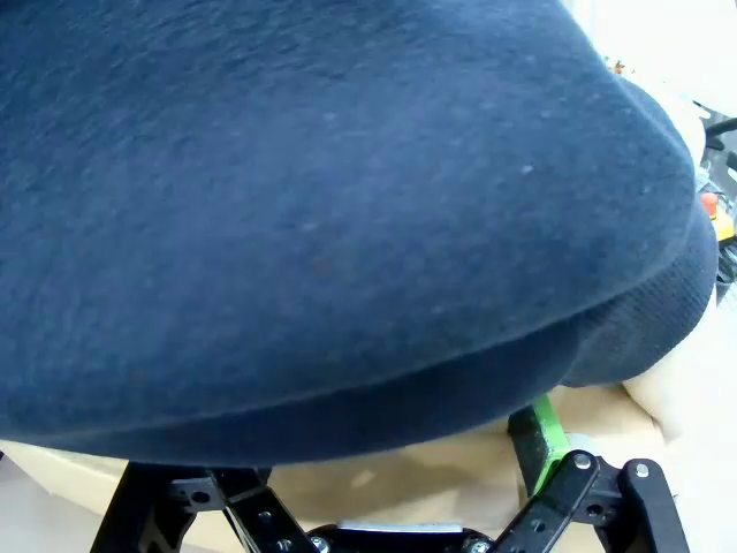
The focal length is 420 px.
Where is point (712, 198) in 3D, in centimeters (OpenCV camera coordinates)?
(63.6, -15.6, 57.5)

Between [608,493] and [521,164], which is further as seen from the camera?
[608,493]

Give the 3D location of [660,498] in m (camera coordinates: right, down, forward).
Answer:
(0.075, 0.055, 0.078)

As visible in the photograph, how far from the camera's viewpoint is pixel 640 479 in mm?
85

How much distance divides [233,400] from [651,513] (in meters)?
0.098

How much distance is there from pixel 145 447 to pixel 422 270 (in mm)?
64

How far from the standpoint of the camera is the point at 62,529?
0.191 m

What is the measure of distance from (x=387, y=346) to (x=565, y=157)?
0.135 feet

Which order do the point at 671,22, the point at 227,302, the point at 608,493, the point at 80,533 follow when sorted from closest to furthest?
the point at 227,302, the point at 608,493, the point at 80,533, the point at 671,22

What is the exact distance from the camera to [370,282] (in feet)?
0.198

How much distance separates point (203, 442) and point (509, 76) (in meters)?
0.087

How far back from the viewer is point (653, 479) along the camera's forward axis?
0.278 feet

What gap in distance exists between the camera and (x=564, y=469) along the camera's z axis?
94 millimetres

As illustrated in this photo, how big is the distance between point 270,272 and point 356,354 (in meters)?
0.017

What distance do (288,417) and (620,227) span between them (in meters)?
0.070

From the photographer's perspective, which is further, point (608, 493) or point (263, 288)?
point (608, 493)

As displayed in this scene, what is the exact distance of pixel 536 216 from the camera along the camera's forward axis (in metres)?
0.061

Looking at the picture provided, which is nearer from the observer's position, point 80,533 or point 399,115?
point 399,115

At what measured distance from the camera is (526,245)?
0.061 metres

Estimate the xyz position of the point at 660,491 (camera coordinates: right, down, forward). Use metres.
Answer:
(0.076, 0.054, 0.080)

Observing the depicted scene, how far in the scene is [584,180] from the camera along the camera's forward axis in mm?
60

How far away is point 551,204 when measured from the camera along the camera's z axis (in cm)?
6.0

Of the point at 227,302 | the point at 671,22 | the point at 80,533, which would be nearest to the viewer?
the point at 227,302
